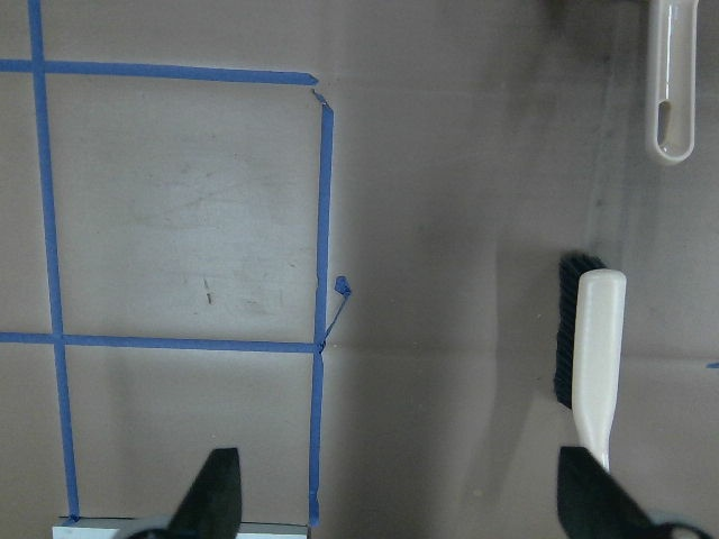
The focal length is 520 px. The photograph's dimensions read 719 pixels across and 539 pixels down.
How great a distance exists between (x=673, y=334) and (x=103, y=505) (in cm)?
58.1

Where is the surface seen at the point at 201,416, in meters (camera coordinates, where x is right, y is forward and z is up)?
(-0.154, 0.500, -0.139)

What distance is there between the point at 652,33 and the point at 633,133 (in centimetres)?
10.3

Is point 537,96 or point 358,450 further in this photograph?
point 358,450

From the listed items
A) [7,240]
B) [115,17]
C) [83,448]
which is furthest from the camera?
[83,448]

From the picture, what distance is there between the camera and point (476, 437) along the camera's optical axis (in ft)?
1.678

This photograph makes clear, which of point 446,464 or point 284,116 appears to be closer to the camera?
point 284,116

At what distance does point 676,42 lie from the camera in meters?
0.363

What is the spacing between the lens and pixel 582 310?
16.92 inches

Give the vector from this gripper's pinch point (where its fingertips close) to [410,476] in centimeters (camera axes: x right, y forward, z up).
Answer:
(3.6, 35.9, -14.7)

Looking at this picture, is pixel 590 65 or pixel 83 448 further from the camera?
pixel 83 448

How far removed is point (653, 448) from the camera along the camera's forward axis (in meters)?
0.519

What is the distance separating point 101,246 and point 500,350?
37.6cm

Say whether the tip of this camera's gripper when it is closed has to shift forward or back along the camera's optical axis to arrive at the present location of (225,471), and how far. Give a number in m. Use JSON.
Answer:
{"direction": "back", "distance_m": 0.029}

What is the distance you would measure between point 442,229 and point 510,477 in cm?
26.2

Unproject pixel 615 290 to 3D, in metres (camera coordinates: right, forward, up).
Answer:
(0.206, 0.424, -0.015)

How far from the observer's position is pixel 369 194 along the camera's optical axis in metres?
0.458

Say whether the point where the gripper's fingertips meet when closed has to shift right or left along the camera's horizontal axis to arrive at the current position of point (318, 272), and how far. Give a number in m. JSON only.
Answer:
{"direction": "left", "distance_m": 0.052}

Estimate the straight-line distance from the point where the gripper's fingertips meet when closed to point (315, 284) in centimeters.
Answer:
32.3

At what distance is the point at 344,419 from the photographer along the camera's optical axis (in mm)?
504

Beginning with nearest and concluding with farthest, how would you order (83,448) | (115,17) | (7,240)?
1. (115,17)
2. (7,240)
3. (83,448)

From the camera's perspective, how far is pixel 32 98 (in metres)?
0.434

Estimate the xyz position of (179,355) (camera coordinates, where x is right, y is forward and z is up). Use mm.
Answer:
(-171, 486, -78)

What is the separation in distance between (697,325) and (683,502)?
0.632ft

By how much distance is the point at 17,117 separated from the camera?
0.437 meters

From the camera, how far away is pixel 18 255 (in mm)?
462

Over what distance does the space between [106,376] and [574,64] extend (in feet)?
1.652
